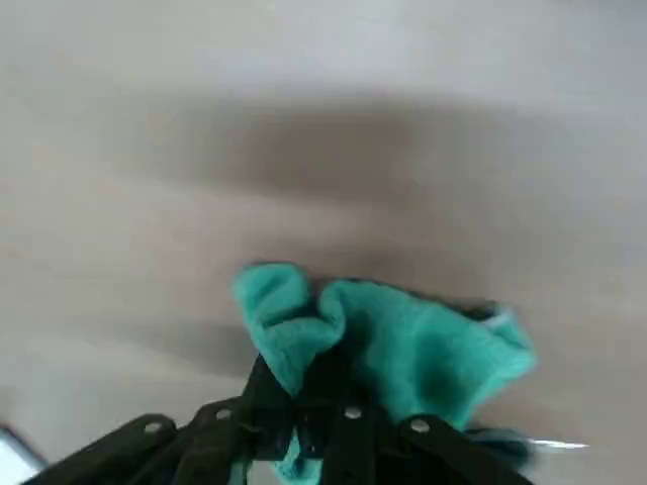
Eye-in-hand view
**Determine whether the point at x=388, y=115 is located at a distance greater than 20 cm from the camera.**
No.

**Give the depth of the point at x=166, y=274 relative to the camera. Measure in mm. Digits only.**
163

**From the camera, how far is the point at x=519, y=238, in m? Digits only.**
0.142

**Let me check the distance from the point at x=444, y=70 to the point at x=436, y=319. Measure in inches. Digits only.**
3.4

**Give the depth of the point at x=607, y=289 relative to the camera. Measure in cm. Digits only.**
14.6

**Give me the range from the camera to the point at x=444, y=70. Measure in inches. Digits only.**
4.9

